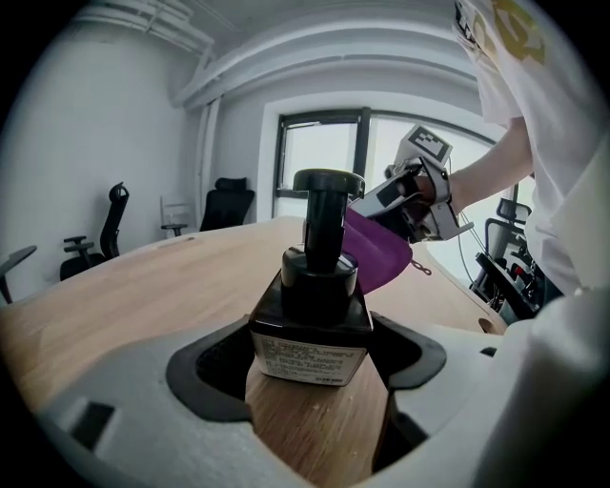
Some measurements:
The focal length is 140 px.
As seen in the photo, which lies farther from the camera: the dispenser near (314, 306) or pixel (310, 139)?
Pixel (310, 139).
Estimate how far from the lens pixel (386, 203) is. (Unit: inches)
6.0 inches.
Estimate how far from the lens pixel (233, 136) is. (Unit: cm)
125.7 centimetres.
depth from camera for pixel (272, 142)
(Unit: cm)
130.7 centimetres.
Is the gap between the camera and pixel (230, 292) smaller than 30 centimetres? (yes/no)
Yes.
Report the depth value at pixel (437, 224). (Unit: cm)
14.8 centimetres.
